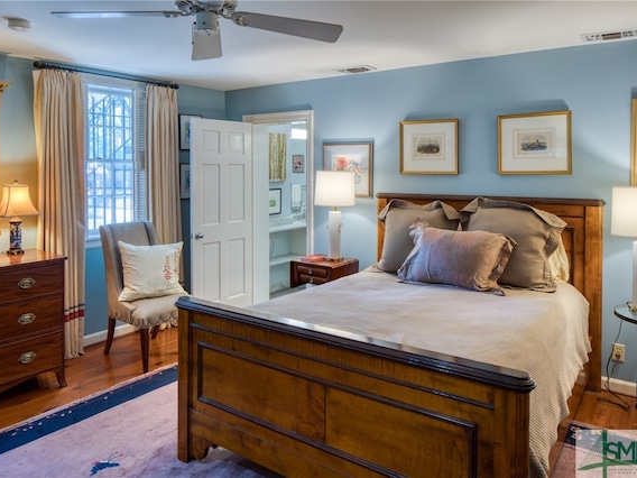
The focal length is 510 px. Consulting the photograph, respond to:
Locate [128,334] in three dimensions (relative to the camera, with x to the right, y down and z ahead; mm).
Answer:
(-1695, 856, 4617)

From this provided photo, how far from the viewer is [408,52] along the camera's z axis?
358cm

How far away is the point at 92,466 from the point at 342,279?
5.70ft

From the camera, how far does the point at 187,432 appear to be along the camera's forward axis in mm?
2471

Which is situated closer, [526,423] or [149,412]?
[526,423]

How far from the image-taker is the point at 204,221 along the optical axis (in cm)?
466

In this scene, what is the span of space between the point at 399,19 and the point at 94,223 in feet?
10.1

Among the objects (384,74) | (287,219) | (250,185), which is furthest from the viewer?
(287,219)

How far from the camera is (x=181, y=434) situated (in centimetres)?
250

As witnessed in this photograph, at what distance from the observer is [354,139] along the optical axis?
176 inches

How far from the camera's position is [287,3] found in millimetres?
2593

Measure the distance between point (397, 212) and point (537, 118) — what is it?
1165 mm

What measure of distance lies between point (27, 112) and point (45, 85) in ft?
0.80

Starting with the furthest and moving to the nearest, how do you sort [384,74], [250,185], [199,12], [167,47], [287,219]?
[287,219], [250,185], [384,74], [167,47], [199,12]

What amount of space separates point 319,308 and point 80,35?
7.48 feet

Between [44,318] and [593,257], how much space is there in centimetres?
361

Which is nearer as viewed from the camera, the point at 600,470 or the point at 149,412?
the point at 600,470

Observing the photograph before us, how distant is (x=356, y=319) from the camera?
245 cm

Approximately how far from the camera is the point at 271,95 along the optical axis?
5.00m

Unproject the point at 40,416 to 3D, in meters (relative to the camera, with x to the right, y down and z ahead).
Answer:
(-1.61, 1.03, 3.02)

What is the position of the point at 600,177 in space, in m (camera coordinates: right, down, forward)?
(1.86, -0.40, 3.32)

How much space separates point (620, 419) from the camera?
9.85ft

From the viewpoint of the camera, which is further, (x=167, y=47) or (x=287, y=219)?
(x=287, y=219)
